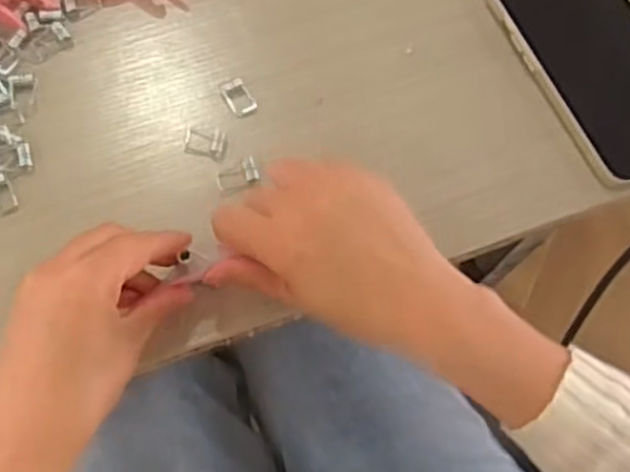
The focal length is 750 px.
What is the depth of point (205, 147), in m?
0.419
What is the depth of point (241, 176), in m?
0.411
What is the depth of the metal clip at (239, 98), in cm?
42.8
